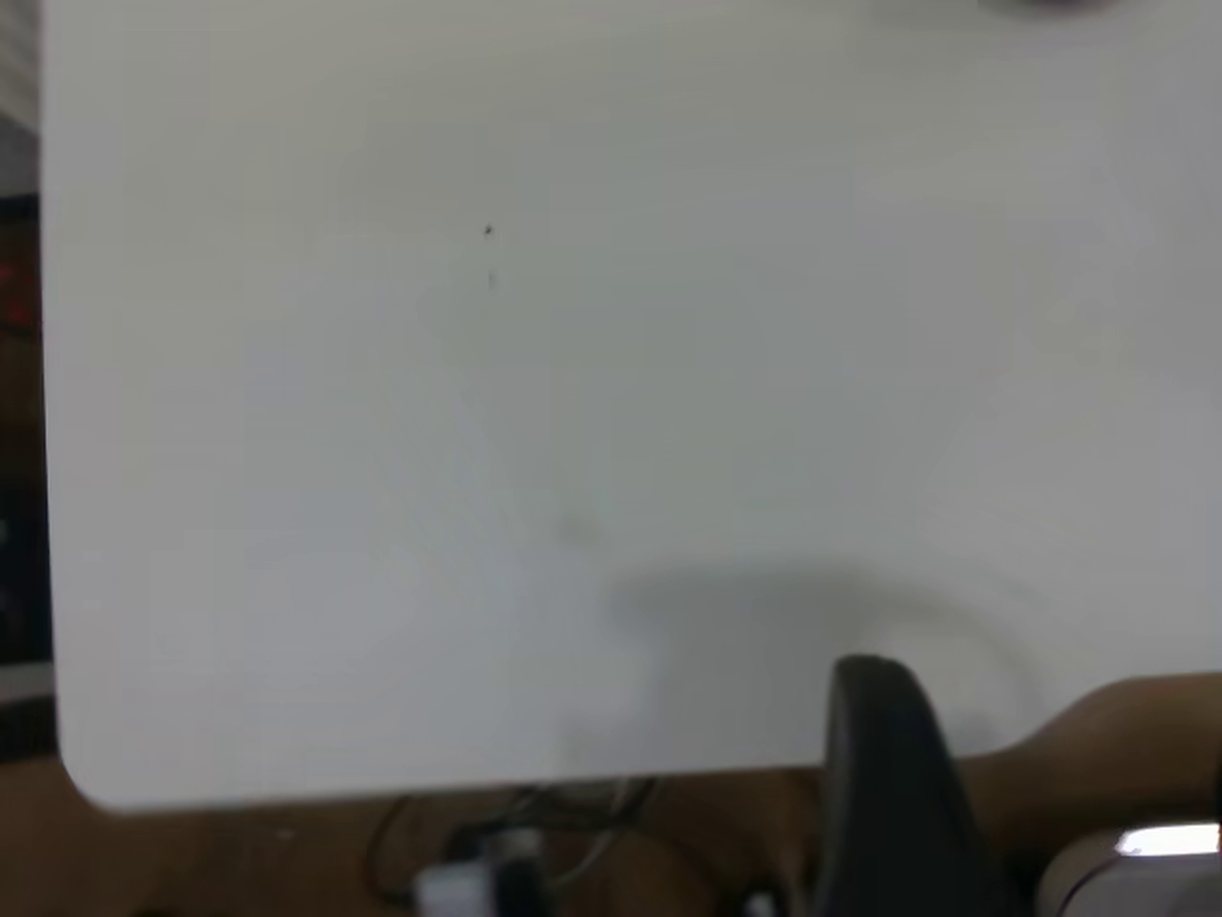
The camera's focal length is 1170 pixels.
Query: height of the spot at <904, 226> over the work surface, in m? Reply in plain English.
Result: It's 0.000 m up.
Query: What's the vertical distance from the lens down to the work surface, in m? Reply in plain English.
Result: It's 0.461 m up.
